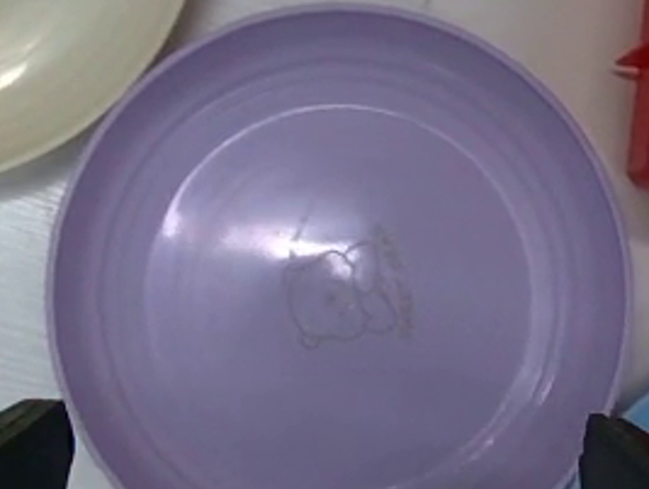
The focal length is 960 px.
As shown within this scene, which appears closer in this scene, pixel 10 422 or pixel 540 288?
pixel 10 422

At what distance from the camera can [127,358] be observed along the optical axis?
33.6 centimetres

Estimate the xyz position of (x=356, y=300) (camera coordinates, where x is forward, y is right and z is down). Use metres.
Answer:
(0.344, 0.012, 0.020)

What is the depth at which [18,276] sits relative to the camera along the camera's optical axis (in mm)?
344

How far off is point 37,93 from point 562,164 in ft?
0.612

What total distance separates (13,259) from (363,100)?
137 millimetres

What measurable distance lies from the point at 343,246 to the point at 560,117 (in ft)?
0.286

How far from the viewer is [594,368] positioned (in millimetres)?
332

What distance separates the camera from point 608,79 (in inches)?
13.93

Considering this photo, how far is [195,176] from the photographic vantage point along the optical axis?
342 mm

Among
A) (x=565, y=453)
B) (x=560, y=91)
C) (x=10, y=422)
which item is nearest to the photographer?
(x=10, y=422)

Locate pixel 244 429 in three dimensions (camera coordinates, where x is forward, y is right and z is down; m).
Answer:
(0.339, -0.029, 0.066)

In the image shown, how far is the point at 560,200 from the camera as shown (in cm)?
34.1

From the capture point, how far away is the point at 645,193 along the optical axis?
35.3 cm

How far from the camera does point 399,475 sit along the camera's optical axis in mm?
340

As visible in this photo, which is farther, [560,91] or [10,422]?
[560,91]

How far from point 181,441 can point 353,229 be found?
9.7 cm

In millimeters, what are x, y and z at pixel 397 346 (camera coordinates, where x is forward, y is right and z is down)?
(343, 26, 37)

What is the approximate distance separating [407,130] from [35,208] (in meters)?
0.135

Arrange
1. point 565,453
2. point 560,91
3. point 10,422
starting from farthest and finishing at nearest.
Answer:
point 560,91, point 565,453, point 10,422

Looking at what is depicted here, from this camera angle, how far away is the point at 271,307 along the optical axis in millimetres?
342

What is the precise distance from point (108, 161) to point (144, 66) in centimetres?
3.4

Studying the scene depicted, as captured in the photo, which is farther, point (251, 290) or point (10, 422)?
point (251, 290)
